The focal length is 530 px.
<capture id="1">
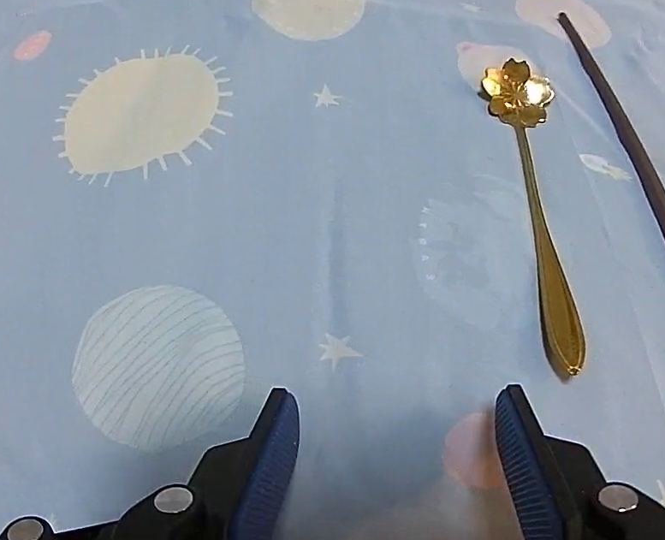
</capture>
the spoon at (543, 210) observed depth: 160 millimetres.
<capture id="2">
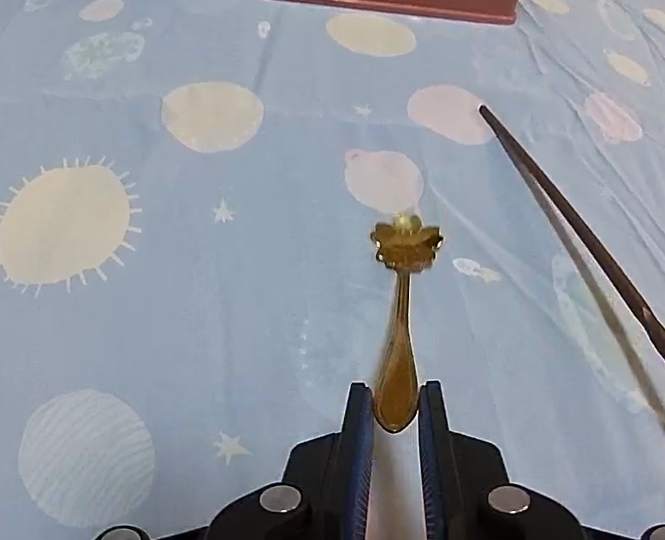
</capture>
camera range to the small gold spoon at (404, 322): 191 millimetres.
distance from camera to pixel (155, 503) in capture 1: 79 millimetres.
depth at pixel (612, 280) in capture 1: 147 millimetres.
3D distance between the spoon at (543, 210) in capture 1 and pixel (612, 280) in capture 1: 32 millimetres.
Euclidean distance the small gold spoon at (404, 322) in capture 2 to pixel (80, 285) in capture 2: 123 millimetres.
